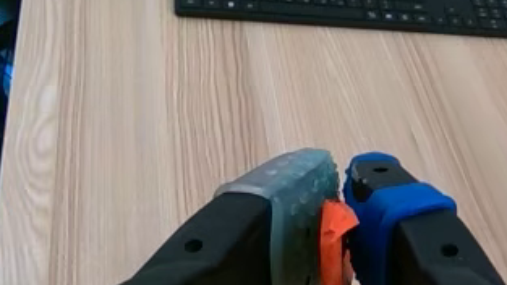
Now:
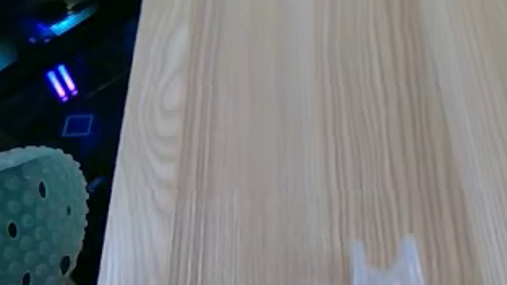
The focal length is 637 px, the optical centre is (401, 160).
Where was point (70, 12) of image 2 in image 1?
out of view
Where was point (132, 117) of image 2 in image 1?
[9, 156]
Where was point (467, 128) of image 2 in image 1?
hidden
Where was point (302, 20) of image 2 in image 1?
[155, 82]
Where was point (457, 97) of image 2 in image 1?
[279, 146]
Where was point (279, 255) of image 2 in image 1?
[139, 263]
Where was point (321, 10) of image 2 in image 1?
[171, 74]
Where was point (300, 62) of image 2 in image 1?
[154, 115]
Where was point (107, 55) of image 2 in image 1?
out of view
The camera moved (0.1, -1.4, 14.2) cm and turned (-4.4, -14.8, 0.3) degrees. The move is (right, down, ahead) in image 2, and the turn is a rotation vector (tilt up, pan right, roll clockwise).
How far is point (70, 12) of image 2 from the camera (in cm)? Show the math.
Match in image 1: out of view, so can't triangulate
Depth ≈ 80.7 cm
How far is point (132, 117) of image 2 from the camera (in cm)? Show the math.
Match in image 1: (9, 156)
Lens distortion: too large to triangulate
Depth ≈ 39.5 cm
